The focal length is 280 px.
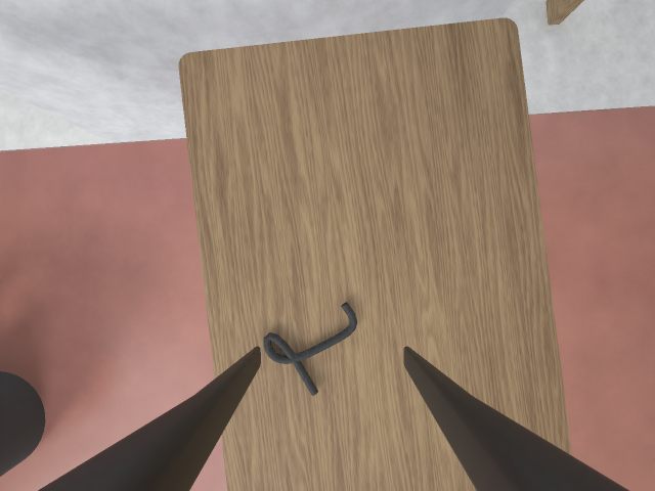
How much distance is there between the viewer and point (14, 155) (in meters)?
0.239

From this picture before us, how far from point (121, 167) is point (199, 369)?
18.5cm

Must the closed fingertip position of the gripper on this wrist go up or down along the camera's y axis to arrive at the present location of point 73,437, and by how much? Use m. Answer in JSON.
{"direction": "down", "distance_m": 0.106}

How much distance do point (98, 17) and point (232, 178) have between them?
54.0cm

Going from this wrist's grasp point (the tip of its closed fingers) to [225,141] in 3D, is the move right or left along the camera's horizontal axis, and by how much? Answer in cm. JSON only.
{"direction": "left", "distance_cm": 8.9}

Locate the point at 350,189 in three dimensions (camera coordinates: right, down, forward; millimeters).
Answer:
(20, -48, 242)

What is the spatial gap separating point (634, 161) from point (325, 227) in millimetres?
275

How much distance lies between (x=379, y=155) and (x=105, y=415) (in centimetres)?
32.0

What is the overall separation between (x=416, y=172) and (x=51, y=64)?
0.829m

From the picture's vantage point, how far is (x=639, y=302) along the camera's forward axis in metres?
0.244

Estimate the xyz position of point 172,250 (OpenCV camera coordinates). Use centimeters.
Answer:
(-13.2, 0.4, 24.0)

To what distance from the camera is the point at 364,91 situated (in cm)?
24.3

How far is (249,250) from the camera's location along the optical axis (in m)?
0.240

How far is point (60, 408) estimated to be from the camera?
23.7 cm

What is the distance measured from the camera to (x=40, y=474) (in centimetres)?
23.6

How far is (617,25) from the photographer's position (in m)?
1.184

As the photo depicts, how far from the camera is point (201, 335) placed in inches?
9.42

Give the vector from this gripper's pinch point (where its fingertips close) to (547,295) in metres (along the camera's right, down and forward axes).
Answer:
(0.187, -0.012, 0.102)

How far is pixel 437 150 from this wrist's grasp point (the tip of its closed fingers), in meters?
0.195

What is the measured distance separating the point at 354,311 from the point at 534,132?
22.0cm

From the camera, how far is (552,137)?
9.63 inches

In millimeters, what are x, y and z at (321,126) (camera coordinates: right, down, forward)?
(-5, -103, 242)
